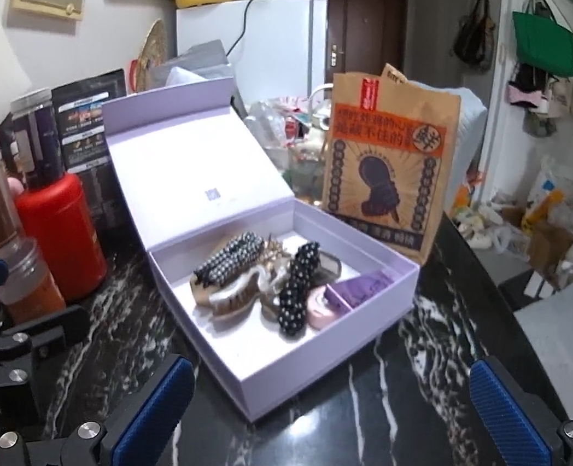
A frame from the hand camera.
Out of pixel column 274, row 386 and pixel column 160, row 435, which is closer in? Answer: pixel column 160, row 435
Check: pixel column 116, row 401 nearer than 41 centimeters to camera? Answer: yep
Pixel column 56, row 324 is how far from the camera? A rough figure will do. Answer: 12 centimeters
What distance is pixel column 163, row 10 from the camera at? A rough figure will do. Answer: 98 centimeters
Say how much deeper pixel column 350, row 286 sits than pixel column 320, row 388. A rough figure will do. Answer: 6 centimeters
How long would a straight line from pixel column 350, row 286 to pixel column 320, row 388 be? A rough figure will do. Answer: 11 centimeters
